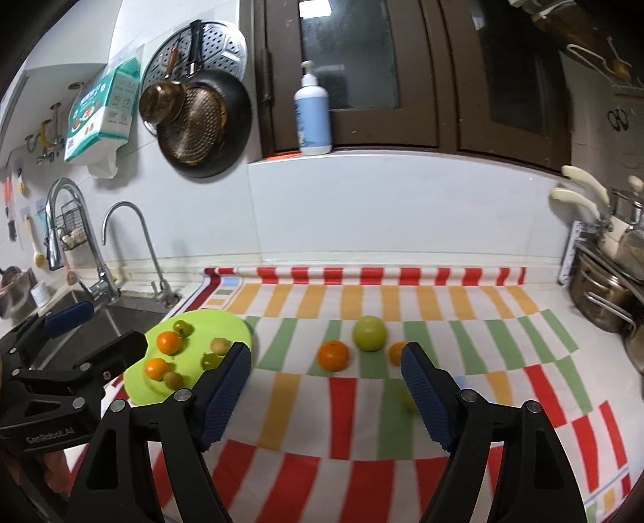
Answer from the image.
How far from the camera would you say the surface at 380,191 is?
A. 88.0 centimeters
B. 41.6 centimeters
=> B
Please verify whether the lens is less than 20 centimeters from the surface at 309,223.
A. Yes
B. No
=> B
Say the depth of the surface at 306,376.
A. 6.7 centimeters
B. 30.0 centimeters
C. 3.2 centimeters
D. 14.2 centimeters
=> B
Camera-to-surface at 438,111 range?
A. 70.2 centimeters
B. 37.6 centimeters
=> B
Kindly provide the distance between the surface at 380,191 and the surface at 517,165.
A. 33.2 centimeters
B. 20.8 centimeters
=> A
